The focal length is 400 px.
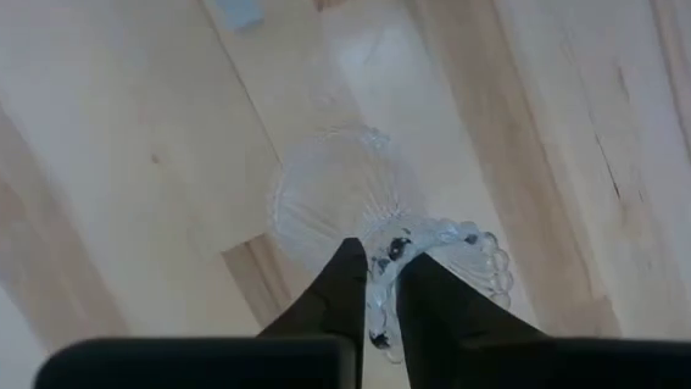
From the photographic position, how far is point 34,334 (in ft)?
0.600

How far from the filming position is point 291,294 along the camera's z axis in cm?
19.6

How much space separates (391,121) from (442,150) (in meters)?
0.029

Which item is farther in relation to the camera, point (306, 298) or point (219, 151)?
point (219, 151)

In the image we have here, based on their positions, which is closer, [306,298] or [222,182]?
[306,298]

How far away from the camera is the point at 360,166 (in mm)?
187

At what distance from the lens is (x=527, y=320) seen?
21.3 cm

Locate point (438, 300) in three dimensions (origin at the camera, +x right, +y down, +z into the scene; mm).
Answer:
(16, 19, 70)

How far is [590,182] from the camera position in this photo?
0.670 ft

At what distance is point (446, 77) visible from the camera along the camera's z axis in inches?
7.31

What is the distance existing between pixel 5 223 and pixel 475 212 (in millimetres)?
218

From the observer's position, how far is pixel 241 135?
17.9 centimetres

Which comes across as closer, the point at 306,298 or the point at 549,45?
the point at 306,298

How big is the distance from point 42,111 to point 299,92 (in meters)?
0.111

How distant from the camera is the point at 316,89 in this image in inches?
7.06

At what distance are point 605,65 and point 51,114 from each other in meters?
0.259

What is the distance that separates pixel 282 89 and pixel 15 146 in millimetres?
118

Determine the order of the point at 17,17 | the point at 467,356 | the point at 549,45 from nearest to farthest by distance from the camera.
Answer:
the point at 467,356 → the point at 17,17 → the point at 549,45

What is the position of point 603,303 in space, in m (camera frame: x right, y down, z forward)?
(0.141, 0.059, 0.216)

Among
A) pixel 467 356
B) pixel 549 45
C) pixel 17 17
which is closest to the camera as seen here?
pixel 467 356

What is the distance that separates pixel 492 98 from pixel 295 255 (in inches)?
4.79

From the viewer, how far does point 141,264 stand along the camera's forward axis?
0.603 feet

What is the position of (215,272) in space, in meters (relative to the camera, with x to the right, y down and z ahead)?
(-0.062, 0.037, 0.189)
